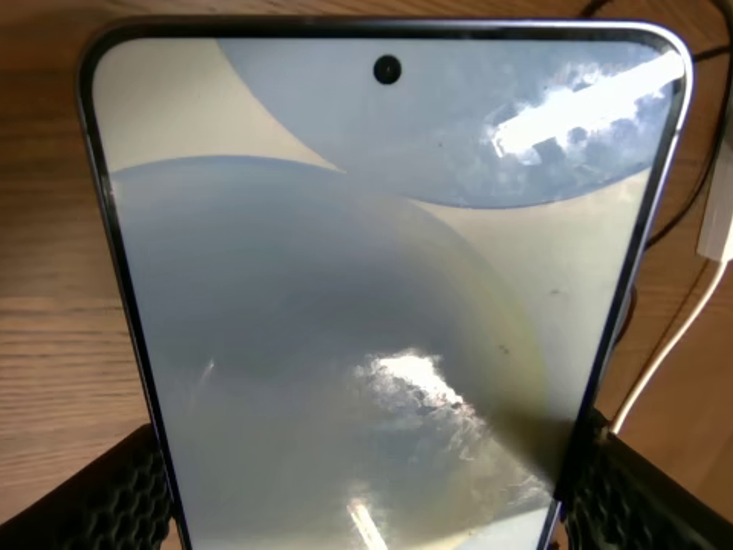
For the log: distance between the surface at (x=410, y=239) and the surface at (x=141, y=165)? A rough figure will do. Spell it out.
Four centimetres.
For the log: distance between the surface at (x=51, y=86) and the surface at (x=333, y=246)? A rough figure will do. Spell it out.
Seventeen centimetres.
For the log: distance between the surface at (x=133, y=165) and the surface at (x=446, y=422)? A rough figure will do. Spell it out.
Six centimetres.
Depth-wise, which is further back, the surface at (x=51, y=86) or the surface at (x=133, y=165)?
The surface at (x=51, y=86).
